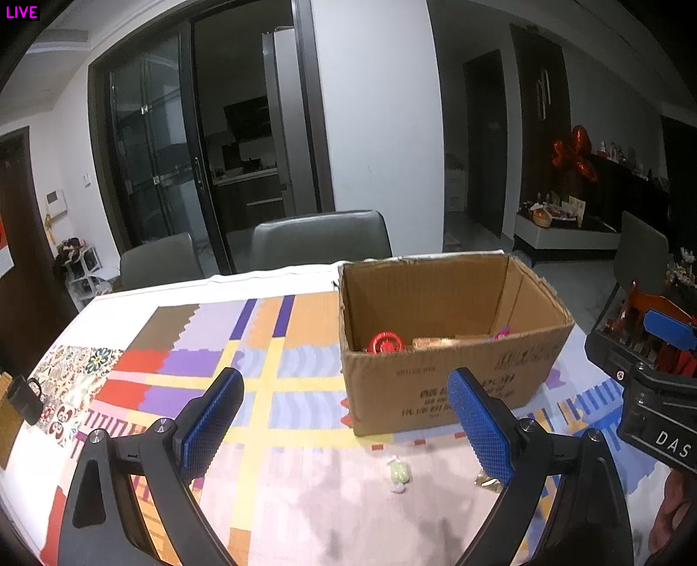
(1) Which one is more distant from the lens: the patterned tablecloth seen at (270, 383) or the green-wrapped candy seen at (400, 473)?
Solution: It would be the patterned tablecloth.
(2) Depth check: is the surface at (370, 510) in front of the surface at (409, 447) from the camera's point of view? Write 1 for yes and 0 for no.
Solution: 1
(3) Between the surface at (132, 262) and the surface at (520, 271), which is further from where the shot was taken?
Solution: That would be the surface at (132, 262).
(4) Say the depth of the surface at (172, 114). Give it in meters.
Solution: The surface at (172, 114) sits about 1.062 m away.
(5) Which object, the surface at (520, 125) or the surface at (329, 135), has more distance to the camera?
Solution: Looks like the surface at (520, 125).
